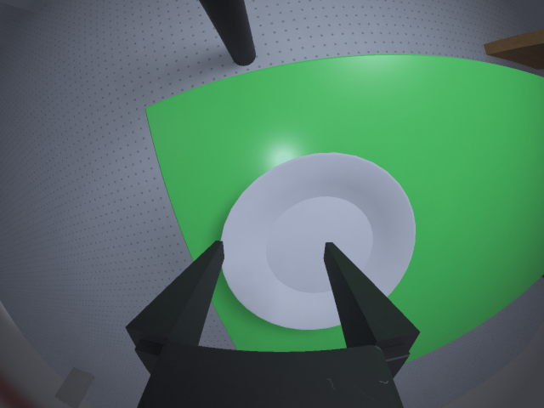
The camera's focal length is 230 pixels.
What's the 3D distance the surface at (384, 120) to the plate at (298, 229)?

15 cm

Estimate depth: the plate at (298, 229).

24 cm

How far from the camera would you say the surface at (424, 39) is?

66 cm

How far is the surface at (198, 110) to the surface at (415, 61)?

24 cm

